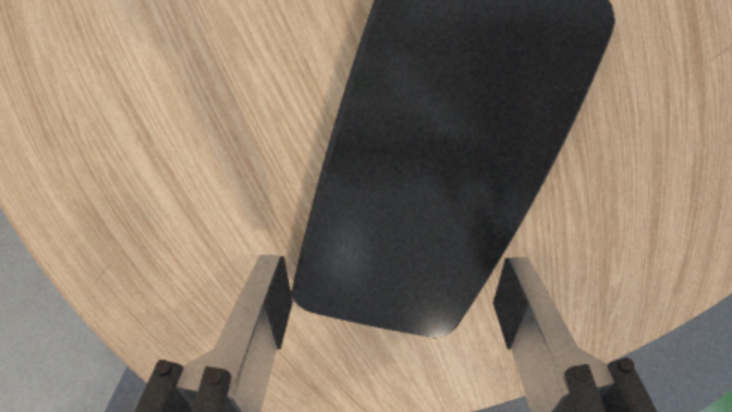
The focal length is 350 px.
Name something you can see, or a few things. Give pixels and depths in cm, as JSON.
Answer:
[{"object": "phone", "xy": [446, 129], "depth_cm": 10.4}]

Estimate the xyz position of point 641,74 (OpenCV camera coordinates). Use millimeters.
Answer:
(101, -50, 96)

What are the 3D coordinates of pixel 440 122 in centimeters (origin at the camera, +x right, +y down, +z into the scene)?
(2.2, -2.5, 10.2)

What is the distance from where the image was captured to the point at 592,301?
15.1 cm

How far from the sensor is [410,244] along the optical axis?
0.12 meters

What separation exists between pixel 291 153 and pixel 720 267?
26.1 cm

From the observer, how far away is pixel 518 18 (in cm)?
8.6

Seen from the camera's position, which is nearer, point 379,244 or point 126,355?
point 379,244

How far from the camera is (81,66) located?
0.10 meters

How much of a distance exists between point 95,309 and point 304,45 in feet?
0.64

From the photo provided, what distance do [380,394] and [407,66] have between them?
0.580 ft

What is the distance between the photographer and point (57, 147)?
116mm

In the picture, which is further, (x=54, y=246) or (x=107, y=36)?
(x=54, y=246)

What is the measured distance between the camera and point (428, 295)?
0.447 feet

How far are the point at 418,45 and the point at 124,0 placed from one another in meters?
0.10

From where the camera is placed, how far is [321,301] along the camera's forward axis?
5.47 inches

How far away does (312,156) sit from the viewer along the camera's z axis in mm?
118

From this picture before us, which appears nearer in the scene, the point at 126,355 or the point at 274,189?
the point at 274,189
